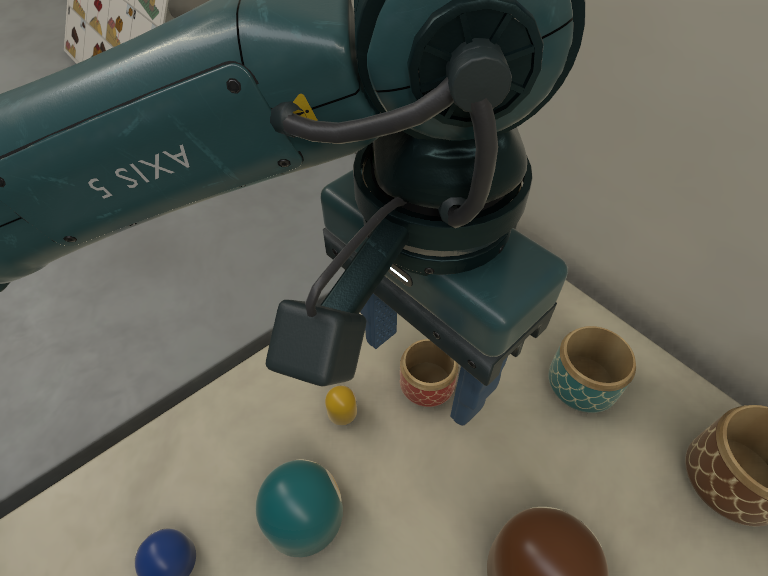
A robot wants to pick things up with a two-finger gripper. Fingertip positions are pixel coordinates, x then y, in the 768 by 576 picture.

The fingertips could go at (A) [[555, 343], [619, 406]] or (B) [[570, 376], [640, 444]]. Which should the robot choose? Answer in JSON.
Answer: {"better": "A", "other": "finger_hits_object"}

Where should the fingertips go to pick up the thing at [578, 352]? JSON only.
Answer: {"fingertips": [[548, 348], [632, 397]]}

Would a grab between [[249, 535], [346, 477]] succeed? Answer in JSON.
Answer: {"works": true}

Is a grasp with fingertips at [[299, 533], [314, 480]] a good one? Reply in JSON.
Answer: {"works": false, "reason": "too_narrow"}

